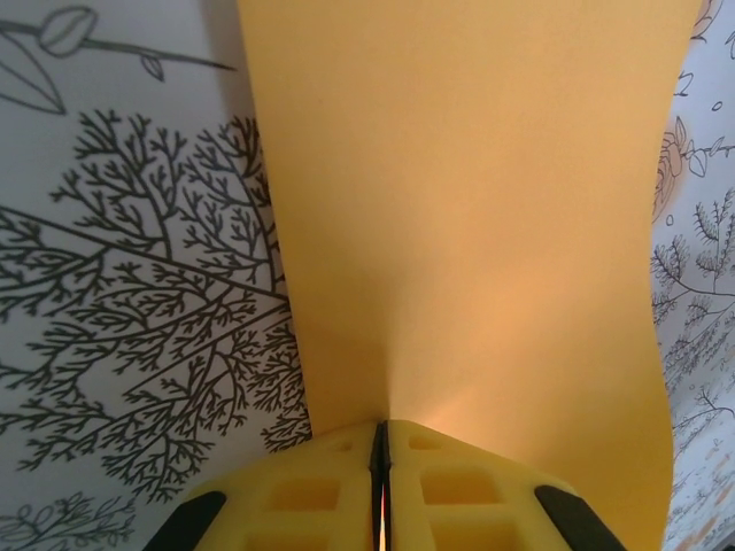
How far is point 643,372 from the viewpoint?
14.1 centimetres

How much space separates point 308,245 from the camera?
0.067 metres

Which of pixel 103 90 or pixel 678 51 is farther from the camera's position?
pixel 678 51

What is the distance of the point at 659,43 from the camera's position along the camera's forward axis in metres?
0.090

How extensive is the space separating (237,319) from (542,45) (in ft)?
0.222

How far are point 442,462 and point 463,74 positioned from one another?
0.061m

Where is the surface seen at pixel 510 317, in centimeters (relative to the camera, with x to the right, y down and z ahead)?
(3.1, 0.9, 9.8)

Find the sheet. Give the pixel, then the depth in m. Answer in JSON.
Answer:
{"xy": [482, 207], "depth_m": 0.082}

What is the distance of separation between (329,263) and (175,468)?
41 millimetres

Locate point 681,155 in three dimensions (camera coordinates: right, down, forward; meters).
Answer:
(0.079, -0.031, 0.113)

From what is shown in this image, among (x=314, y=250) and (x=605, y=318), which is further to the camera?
(x=605, y=318)

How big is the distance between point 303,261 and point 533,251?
52 millimetres

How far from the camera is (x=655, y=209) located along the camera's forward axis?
4.57 inches

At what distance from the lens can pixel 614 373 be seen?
0.133 meters

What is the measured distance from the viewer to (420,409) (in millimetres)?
95

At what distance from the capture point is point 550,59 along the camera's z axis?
0.254 ft

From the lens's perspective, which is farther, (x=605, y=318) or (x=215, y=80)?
(x=605, y=318)

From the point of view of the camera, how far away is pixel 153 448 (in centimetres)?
6.8
